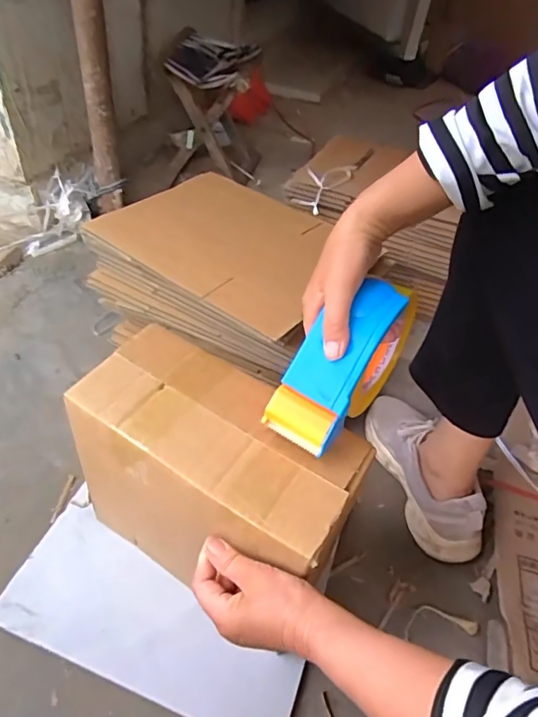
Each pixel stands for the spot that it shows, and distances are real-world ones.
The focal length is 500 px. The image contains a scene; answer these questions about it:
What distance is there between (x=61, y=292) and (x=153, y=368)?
1.695 ft

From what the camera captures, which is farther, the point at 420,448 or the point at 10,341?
the point at 10,341

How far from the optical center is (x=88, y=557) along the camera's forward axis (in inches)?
22.47

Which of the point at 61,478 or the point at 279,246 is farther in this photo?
the point at 279,246

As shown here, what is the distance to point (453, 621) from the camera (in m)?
0.57

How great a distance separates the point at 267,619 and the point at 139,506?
0.19 meters

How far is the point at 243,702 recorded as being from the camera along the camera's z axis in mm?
496

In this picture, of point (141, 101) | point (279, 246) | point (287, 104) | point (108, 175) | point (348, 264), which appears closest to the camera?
point (348, 264)

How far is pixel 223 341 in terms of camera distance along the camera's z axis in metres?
0.73

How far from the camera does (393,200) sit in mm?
401

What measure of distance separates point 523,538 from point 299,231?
544 mm

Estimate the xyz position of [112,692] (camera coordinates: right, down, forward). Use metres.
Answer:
(-0.154, 0.330, 0.491)

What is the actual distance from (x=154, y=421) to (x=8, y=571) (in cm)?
30.2

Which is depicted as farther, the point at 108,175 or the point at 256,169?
the point at 256,169

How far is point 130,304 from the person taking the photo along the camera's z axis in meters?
0.78

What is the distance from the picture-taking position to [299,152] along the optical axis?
4.819 ft

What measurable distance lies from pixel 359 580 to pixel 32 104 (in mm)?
933

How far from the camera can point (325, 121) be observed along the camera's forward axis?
157.7 centimetres

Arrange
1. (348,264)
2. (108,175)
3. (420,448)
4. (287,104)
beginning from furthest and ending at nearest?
(287,104), (108,175), (420,448), (348,264)

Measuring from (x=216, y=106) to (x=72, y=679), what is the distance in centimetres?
102.6

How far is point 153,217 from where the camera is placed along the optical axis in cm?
78.0

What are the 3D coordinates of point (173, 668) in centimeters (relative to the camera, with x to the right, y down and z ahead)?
(-9.8, 31.7, 50.9)

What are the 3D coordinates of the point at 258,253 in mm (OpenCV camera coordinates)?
(-16, -157, 747)
